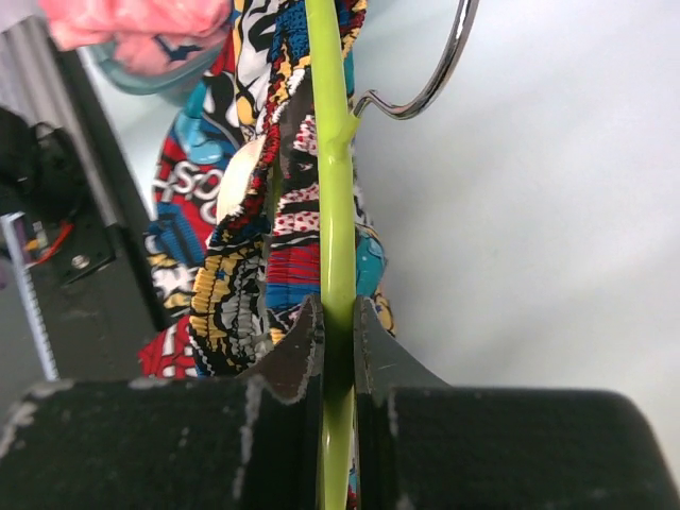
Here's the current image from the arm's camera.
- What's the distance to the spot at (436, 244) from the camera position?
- 41.5 centimeters.
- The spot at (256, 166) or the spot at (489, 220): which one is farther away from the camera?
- The spot at (489, 220).
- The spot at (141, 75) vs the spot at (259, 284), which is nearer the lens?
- The spot at (259, 284).
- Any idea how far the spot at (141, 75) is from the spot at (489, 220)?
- 39.7 centimeters.
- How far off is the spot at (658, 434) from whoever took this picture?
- 34.3 centimeters.
